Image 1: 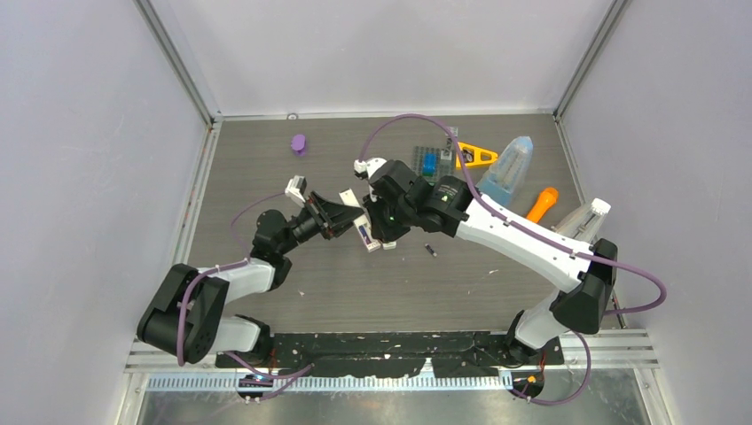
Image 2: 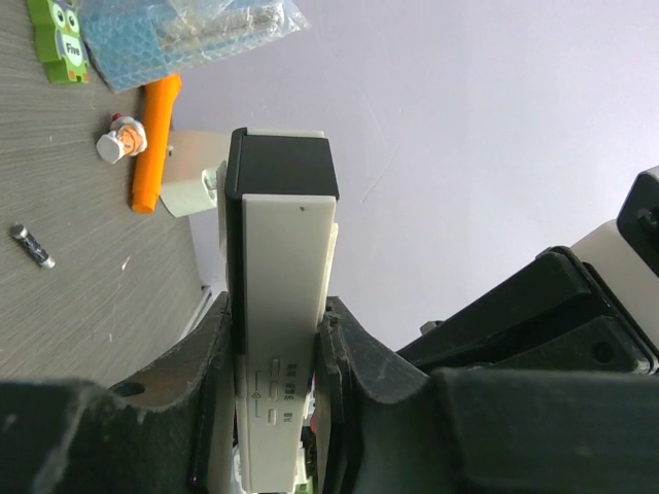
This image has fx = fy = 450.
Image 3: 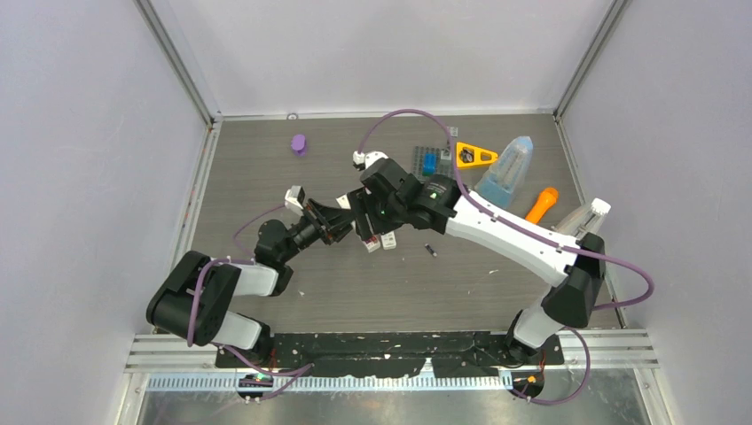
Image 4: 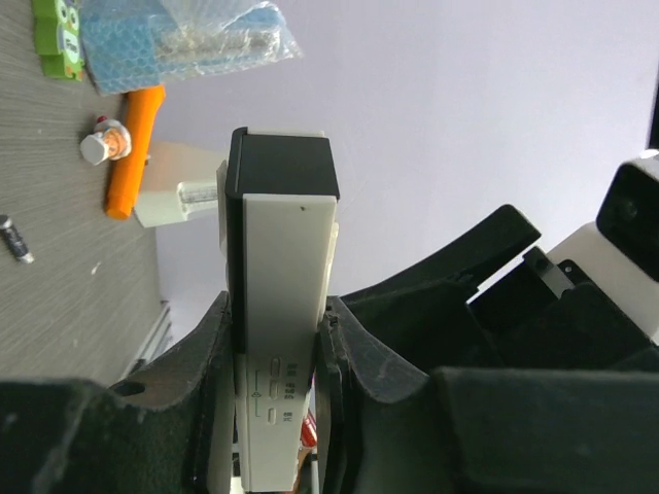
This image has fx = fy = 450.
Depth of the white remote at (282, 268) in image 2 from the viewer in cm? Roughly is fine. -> Approx. 10 centimeters
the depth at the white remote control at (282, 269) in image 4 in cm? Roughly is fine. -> Approx. 10 centimeters
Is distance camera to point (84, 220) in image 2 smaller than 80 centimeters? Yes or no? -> Yes
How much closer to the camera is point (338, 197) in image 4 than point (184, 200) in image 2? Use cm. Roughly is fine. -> 54 centimeters
